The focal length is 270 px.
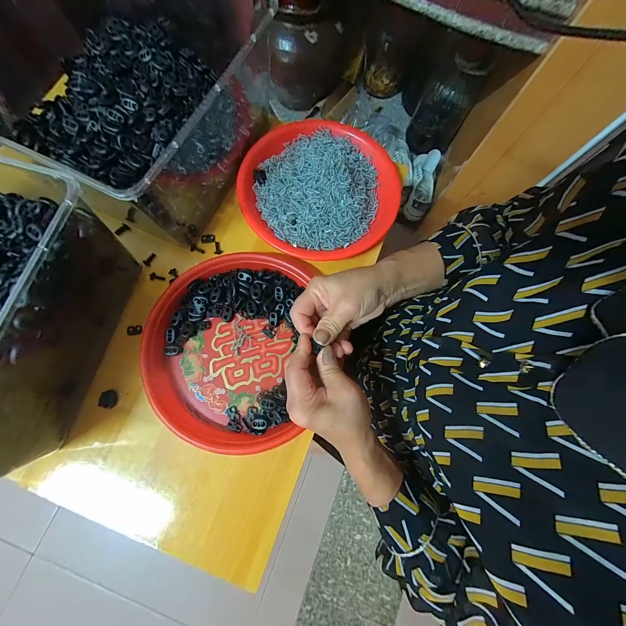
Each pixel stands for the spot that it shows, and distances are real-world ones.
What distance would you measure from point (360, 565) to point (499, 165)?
1.096 metres

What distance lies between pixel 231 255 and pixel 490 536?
353 mm

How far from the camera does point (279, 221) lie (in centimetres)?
36.3

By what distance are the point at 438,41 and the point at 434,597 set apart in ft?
3.588

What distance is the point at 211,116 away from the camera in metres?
0.374

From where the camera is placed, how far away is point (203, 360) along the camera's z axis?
339 millimetres

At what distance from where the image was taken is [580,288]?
174 millimetres

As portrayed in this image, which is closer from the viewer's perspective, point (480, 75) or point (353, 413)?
point (353, 413)

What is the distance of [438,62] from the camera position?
791mm

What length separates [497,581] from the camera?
5.98 inches

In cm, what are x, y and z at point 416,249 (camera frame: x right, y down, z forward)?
(11.9, -7.3, 30.5)

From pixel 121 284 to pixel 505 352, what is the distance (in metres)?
0.440

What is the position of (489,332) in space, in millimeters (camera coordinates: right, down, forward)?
(144, 16, 217)

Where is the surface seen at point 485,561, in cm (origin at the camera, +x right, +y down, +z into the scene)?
(10.4, 14.9, 16.0)

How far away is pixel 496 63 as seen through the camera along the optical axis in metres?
0.691

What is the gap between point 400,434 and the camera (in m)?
0.311

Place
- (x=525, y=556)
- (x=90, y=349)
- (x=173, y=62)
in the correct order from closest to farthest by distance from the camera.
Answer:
(x=525, y=556)
(x=90, y=349)
(x=173, y=62)

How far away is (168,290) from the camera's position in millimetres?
336

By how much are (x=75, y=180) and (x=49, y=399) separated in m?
0.231

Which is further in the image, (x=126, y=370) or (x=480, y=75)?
(x=480, y=75)

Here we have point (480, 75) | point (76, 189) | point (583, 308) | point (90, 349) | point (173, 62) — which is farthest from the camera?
point (480, 75)

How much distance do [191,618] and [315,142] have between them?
1.175 metres

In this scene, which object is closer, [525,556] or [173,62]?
[525,556]
